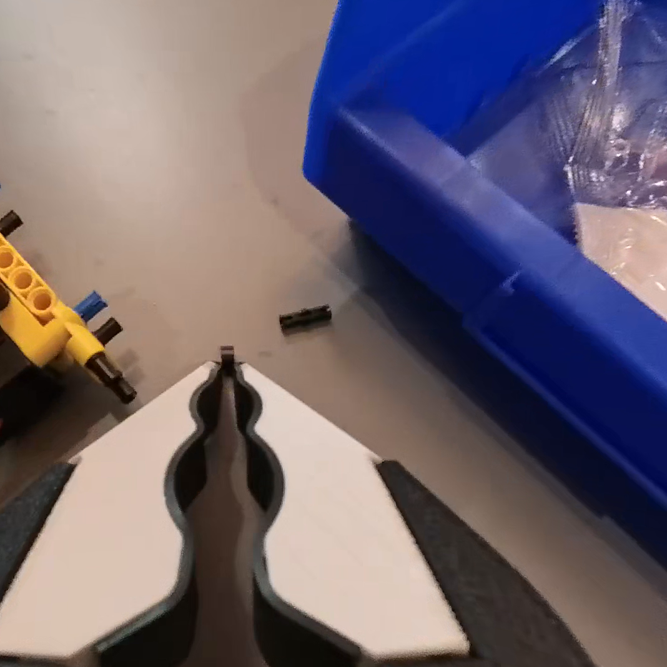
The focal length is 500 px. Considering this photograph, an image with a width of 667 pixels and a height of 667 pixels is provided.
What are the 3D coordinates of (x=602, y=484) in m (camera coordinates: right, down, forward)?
(0.076, 0.047, 0.161)

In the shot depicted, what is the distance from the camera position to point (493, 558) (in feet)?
0.257

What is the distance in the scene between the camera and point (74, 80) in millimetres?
188

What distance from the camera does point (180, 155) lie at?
18.3 cm

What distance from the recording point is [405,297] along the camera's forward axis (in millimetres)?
176

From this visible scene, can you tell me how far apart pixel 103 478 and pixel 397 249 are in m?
0.096

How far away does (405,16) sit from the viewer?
136 mm

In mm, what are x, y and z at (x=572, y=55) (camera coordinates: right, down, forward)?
(82, -97, 227)

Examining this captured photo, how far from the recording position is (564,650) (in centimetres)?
6.6

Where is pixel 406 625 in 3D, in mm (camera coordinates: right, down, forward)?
(9, 40, 65)

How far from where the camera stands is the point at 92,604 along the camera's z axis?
0.059m

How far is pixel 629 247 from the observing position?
18.8cm

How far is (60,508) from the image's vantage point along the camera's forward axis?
0.242 feet

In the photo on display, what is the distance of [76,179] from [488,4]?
0.132m
